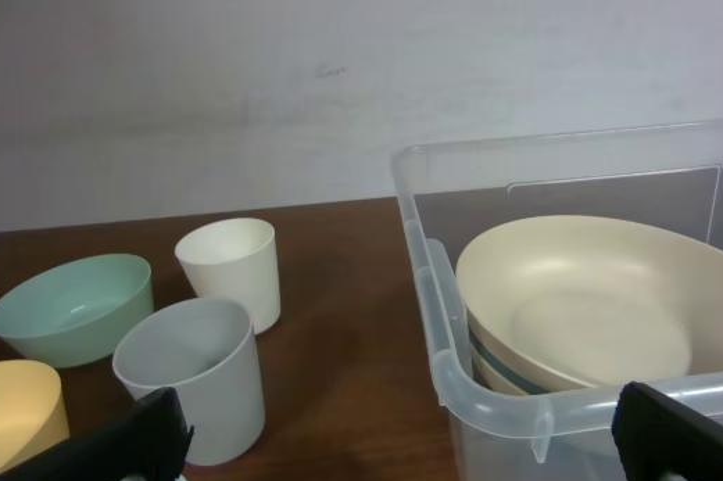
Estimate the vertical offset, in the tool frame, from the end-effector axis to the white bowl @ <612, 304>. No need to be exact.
Down by 12 centimeters.
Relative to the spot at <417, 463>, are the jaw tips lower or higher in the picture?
Higher.
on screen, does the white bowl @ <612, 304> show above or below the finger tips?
Above.
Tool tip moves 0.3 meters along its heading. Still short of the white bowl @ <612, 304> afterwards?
Nope.
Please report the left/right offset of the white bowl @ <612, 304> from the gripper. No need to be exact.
Right by 16 centimeters.
